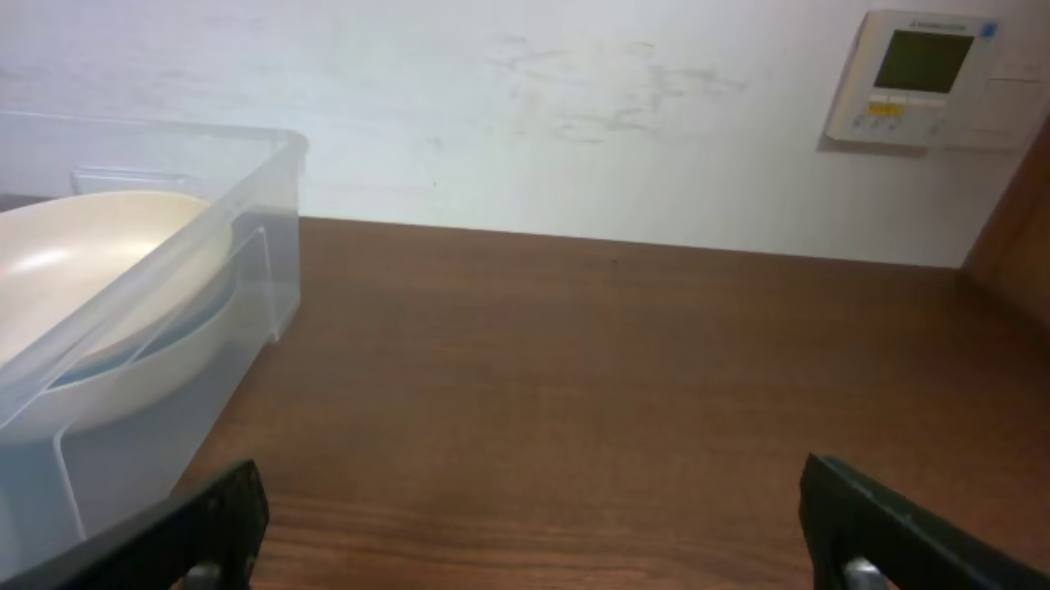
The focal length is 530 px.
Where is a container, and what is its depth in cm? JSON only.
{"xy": [215, 246], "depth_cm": 27.6}
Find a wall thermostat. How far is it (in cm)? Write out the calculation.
Position in the image: (911, 74)
Endpoints: (847, 73), (984, 84)
Apparent span = sqrt((984 - 847)^2 + (84 - 73)^2) = 137 px
Physical span: about 14.0 cm
Distance from the camera = focal length * physical span / apparent span = 530 * 14.0 / 137 = 54.2 cm
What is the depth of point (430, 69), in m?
0.538
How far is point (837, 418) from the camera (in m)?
0.380
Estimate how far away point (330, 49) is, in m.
0.530
